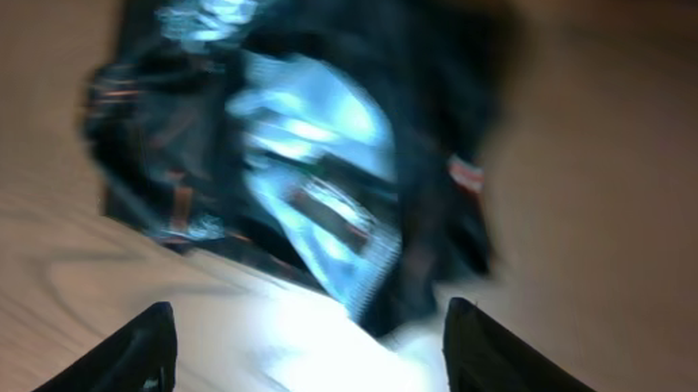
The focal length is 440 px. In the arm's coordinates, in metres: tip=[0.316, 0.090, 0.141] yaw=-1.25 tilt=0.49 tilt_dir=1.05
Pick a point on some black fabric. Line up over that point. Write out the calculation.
Black fabric: at (363, 20)
Where the gripper would land: (390, 234)
Error right in the picture: about -0.012 m
Error up in the picture: about 0.095 m
Picture right, in the arm's axes = (cos(yaw), sin(yaw)) = (cos(-1.25), sin(-1.25)) = (0.315, -0.949)
Picture up, in the arm's axes = (-sin(yaw), cos(yaw)) = (0.949, 0.315)
Move = error right * picture right + error up * picture up = -0.012 * (0.315, -0.949) + 0.095 * (0.949, 0.315) = (0.086, 0.041) m
Target = tip + move = (0.316, 0.090) + (0.086, 0.041) = (0.402, 0.131) m
Distance to move = sqrt(0.086^2 + 0.041^2) = 0.095 m
Lined up to begin with (within 0.02 m)? 0.095 >= 0.02, so no
